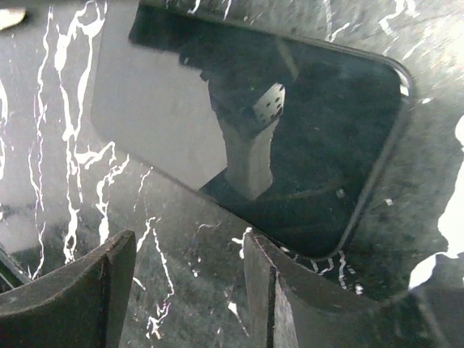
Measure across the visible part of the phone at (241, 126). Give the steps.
Physical size ~ 7.3 cm
Opposite edges: (223, 207), (263, 32)
Size in the image = sqrt((263 - 223)**2 + (207 - 32)**2) = 180 px
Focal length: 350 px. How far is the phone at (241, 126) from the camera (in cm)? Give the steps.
Depth = focal length * physical size / size in the image = 350 * 7.3 / 180 = 14.2 cm
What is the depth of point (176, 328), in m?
0.194
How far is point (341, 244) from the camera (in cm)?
13.0
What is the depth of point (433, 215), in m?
0.110
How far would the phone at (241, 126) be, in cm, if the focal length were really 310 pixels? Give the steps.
Depth = focal length * physical size / size in the image = 310 * 7.3 / 180 = 12.6 cm
